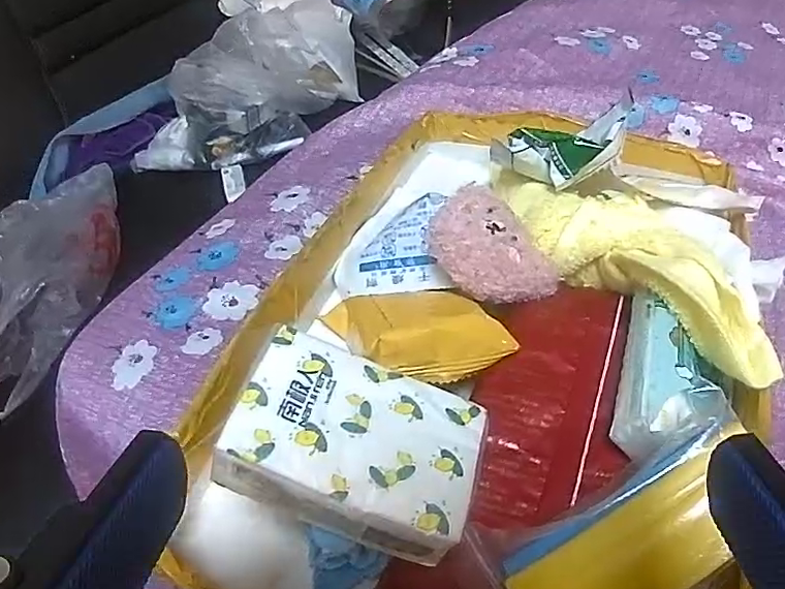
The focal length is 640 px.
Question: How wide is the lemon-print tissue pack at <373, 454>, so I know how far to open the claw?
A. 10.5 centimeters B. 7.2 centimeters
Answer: B

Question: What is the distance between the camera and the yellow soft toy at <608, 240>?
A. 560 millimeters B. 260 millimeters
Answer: B

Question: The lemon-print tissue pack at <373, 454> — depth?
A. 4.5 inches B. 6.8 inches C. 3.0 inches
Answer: B

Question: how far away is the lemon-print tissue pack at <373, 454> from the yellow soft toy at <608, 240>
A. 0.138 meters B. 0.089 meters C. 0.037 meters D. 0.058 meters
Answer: A

